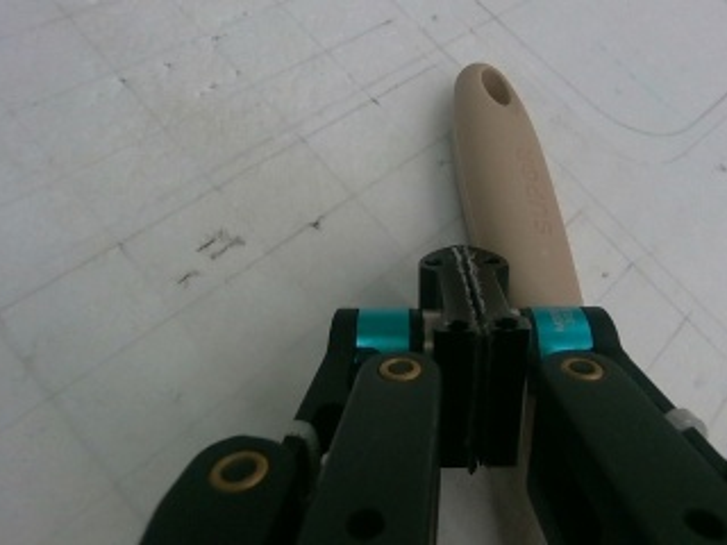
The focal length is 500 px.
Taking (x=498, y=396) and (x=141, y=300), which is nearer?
(x=498, y=396)

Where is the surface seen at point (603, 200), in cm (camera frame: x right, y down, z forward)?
(6.6, -2.0, 13.1)

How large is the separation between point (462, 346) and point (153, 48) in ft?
0.354

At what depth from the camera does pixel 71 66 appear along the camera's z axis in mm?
120

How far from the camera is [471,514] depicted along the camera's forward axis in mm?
88

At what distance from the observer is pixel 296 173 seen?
11.8 cm

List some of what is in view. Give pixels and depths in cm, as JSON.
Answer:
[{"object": "spoon handle", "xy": [512, 171], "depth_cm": 9.9}]

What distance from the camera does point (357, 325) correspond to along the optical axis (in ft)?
0.250

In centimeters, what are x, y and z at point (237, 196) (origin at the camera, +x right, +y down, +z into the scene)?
(-2.8, -1.7, 11.4)

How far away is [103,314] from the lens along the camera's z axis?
100 millimetres

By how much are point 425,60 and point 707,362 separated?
111 mm

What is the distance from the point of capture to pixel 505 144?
0.103 m

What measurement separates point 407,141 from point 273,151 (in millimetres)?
34

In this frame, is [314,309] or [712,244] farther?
[712,244]

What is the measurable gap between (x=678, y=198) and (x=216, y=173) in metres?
0.127

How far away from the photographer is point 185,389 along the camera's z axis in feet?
0.318

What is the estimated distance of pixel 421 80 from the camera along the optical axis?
0.446ft
